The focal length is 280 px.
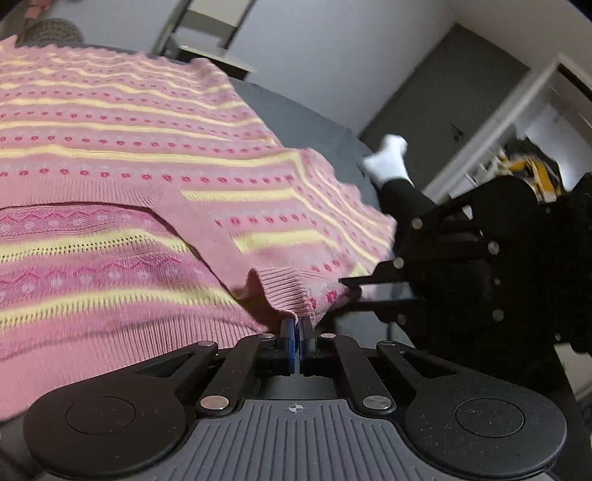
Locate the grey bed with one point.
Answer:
(296, 107)

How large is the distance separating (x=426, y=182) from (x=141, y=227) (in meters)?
2.525

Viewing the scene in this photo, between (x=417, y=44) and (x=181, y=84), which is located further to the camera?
(x=417, y=44)

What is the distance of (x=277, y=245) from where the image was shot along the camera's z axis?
8.77 inches

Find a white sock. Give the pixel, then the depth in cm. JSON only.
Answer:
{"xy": [389, 162], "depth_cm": 56.2}

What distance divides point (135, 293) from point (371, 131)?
116.34 inches

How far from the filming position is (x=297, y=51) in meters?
1.551

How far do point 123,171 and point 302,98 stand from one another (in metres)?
2.141

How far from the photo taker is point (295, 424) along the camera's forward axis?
0.053 m

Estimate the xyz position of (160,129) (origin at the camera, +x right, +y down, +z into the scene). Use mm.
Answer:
(-143, -134, 245)

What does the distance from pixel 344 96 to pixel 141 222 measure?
2459 millimetres

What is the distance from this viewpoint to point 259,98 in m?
0.513

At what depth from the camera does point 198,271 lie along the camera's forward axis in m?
0.173

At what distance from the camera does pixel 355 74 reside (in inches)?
77.04

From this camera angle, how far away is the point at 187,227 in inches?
7.35

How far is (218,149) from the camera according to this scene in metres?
0.268

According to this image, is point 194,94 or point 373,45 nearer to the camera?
point 194,94

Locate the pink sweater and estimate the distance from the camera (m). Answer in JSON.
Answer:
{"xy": [121, 148], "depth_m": 0.197}

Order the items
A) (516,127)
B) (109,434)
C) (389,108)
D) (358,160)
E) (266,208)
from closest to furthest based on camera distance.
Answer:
1. (109,434)
2. (266,208)
3. (358,160)
4. (516,127)
5. (389,108)

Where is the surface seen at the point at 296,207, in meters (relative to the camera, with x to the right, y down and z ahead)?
(0.000, -0.050, 0.283)
